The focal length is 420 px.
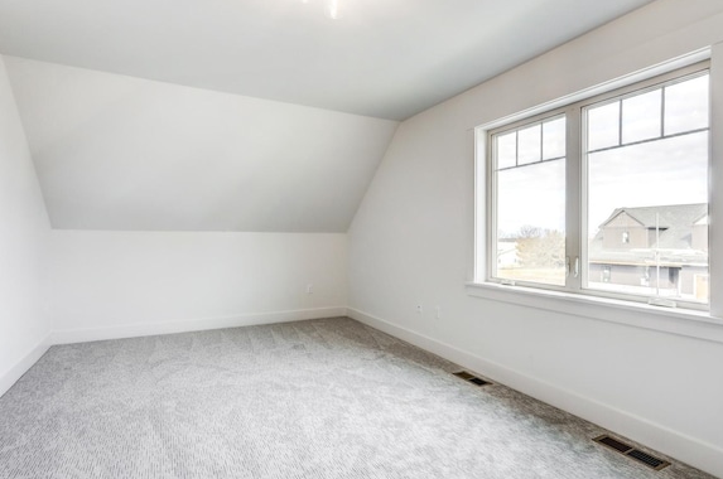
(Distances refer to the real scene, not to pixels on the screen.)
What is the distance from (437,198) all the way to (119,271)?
12.1ft

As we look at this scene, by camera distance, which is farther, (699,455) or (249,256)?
(249,256)

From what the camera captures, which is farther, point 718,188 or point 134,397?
point 134,397

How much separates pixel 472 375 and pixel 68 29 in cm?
386

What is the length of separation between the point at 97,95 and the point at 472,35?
306 centimetres

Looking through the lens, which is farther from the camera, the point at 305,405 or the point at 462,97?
the point at 462,97

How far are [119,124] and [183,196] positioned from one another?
3.55 feet

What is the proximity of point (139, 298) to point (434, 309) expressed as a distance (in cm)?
343

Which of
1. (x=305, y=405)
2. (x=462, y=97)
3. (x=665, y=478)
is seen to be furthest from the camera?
(x=462, y=97)

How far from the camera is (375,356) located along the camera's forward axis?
4104 millimetres

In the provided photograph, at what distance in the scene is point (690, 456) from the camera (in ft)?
7.10

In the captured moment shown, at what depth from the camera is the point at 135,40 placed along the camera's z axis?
290 cm

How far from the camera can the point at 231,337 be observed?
4.90 meters

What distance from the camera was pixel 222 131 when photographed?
4.23 m

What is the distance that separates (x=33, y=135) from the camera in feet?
12.4

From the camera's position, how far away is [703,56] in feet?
7.23

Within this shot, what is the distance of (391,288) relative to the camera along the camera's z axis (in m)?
4.98

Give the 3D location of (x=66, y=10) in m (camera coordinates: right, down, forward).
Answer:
(-1.74, -1.35, 2.54)

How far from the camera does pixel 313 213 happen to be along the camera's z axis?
5.63 meters

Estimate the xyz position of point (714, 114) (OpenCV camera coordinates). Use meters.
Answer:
(1.82, -0.64, 2.11)

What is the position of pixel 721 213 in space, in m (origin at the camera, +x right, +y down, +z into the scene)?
(1.83, -0.13, 2.08)

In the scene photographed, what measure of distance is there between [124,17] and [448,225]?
2932 mm

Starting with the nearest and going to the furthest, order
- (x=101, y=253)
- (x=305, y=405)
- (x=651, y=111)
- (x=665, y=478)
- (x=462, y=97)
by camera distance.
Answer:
1. (x=665, y=478)
2. (x=651, y=111)
3. (x=305, y=405)
4. (x=462, y=97)
5. (x=101, y=253)
